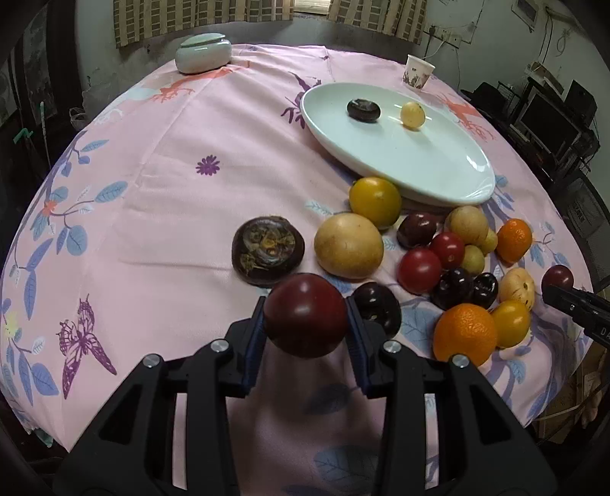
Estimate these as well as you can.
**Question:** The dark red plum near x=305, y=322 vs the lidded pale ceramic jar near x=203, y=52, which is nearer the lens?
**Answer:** the dark red plum

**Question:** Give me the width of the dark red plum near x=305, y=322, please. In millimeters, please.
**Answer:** 36 mm

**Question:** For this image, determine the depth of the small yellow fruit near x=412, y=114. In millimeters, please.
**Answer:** 260 mm

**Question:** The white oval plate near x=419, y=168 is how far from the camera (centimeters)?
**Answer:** 23 cm

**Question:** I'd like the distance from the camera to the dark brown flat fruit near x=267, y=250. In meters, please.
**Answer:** 0.14 m

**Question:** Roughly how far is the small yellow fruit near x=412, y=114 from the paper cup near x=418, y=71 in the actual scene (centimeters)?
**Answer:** 28 cm

